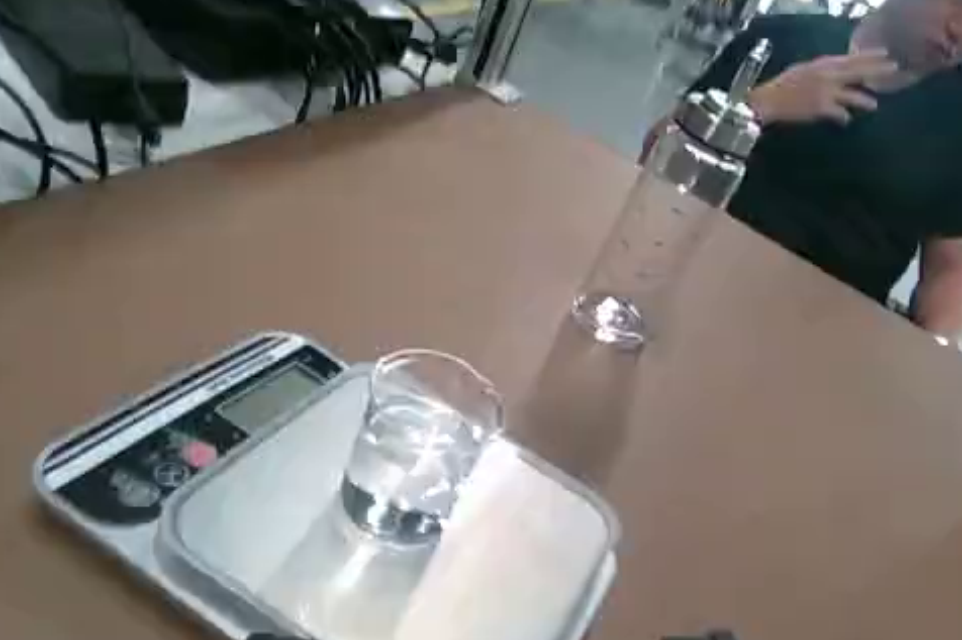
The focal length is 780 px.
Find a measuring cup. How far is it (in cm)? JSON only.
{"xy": [413, 447], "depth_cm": 27.6}
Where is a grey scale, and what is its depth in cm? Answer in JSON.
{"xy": [346, 540], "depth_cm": 29.8}
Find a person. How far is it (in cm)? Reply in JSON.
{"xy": [892, 112], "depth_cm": 117.1}
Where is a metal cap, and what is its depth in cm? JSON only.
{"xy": [718, 122], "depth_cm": 46.2}
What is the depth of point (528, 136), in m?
0.794
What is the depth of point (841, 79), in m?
1.098
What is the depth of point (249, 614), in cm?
26.3
